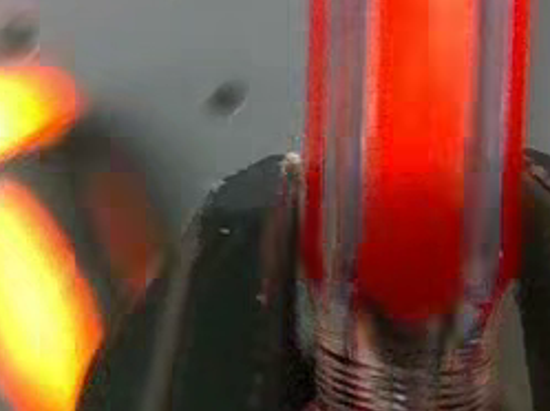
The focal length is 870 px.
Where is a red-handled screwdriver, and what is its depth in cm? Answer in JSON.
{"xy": [418, 14], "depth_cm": 7.9}
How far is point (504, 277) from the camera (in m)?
0.09
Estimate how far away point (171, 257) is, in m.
0.08
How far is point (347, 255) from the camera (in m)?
0.09
